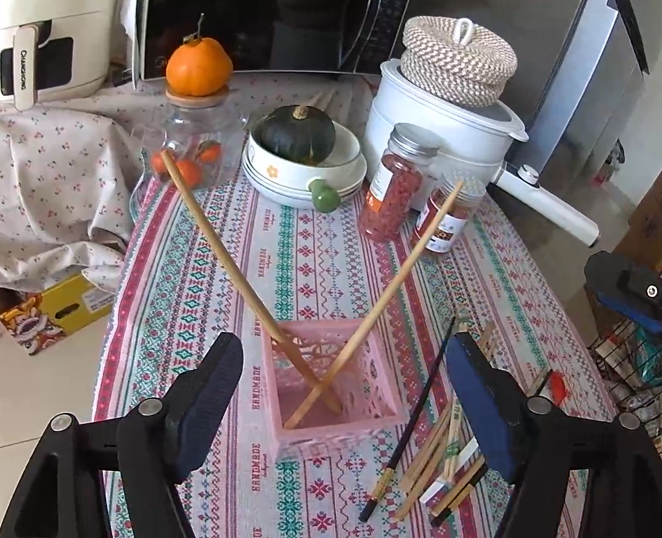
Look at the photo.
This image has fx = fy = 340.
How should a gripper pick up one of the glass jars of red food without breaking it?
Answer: Grip its sides gently, keep upright
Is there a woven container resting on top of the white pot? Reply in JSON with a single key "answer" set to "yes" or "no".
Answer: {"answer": "yes"}
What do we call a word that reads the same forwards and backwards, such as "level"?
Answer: It is called a palindrome.
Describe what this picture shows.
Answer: Two dark gripper arms reach over a table with a patterned cloth, where a pink basket holds two sticks, more sticks lie beside it, and jars, bowls, a white pot and a microwave stand behind.
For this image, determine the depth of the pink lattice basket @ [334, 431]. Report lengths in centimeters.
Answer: 17.3
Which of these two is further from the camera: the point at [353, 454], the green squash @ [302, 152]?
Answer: green squash @ [302, 152]
